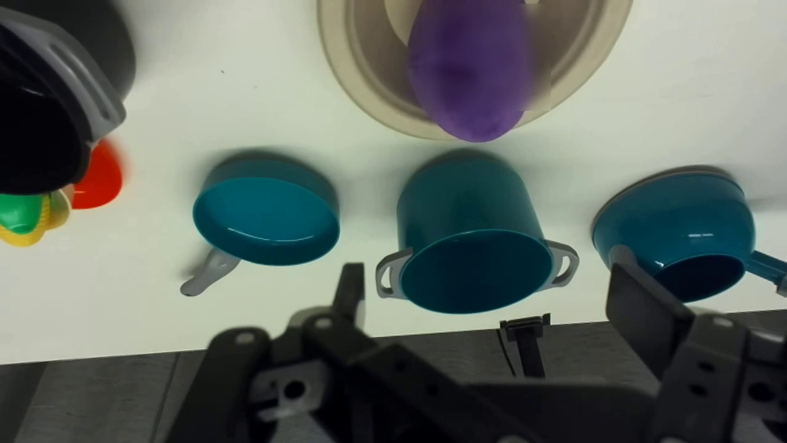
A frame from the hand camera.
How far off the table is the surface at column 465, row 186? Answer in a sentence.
It's 3.7 centimeters up.
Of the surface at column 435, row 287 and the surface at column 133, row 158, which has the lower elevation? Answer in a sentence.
The surface at column 133, row 158 is lower.
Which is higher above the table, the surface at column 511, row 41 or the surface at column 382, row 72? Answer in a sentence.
The surface at column 511, row 41 is higher.
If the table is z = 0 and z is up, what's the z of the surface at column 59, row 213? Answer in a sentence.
It's 4.6 centimeters up.
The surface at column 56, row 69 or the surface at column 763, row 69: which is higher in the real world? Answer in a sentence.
The surface at column 56, row 69 is higher.
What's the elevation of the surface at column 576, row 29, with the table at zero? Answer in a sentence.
Its height is 2.8 centimeters.
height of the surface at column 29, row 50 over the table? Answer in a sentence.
It's 9.2 centimeters up.
